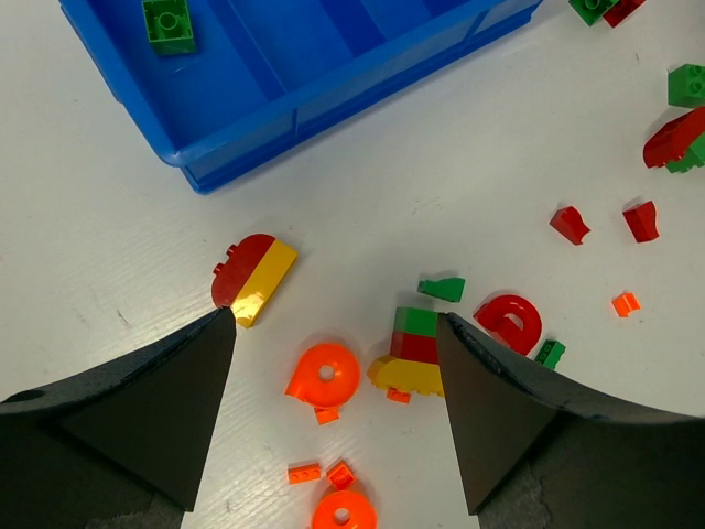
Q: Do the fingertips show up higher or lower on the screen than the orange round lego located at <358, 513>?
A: higher
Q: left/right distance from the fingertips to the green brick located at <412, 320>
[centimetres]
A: right 5.0 centimetres
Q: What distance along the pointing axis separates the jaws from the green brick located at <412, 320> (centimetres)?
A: approximately 9.2 centimetres
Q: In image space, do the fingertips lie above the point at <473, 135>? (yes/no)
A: no
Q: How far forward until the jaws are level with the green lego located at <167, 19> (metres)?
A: approximately 0.262 metres
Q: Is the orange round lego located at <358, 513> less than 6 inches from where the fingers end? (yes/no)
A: no
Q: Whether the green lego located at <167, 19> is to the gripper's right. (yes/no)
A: no
